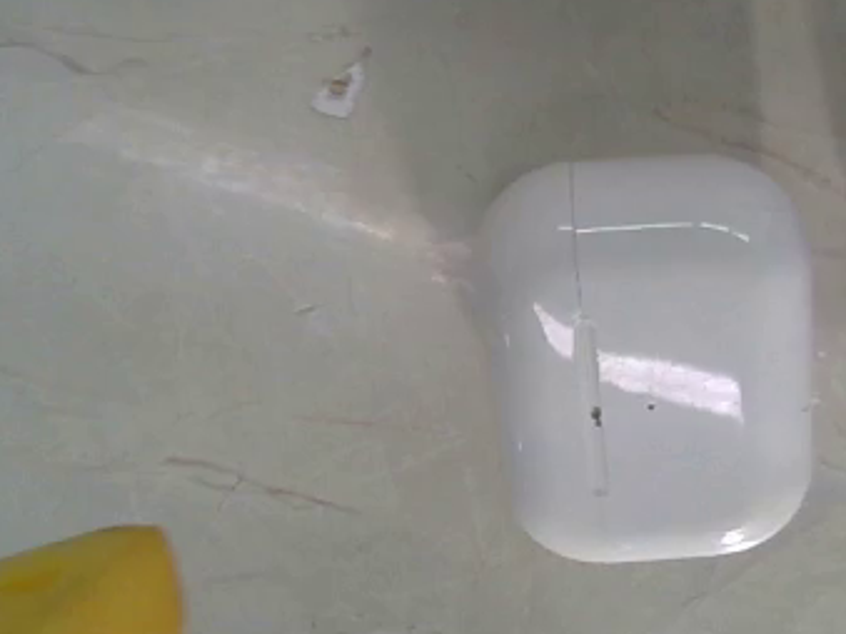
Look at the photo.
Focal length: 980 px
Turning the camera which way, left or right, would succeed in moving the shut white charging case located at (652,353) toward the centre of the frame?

Right

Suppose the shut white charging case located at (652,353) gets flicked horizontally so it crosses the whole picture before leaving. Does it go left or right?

Left

